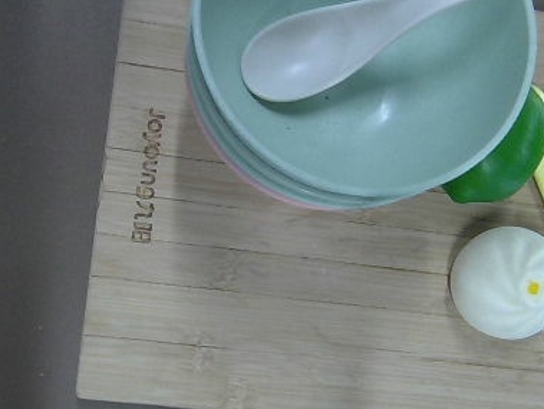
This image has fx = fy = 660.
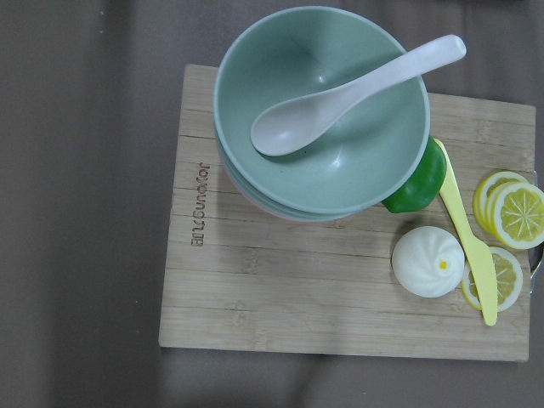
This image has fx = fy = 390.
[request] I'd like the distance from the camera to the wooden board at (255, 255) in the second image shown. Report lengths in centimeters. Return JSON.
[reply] {"answer_cm": 33.8}
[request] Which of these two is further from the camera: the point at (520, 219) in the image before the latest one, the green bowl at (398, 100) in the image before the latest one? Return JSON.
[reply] {"answer": "point at (520, 219) in the image before the latest one"}
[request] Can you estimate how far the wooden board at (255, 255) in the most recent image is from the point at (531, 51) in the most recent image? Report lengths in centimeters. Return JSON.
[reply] {"answer_cm": 33.8}
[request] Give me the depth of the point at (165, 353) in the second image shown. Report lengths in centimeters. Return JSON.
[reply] {"answer_cm": 33.2}
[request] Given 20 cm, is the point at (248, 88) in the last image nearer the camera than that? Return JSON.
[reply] {"answer": false}
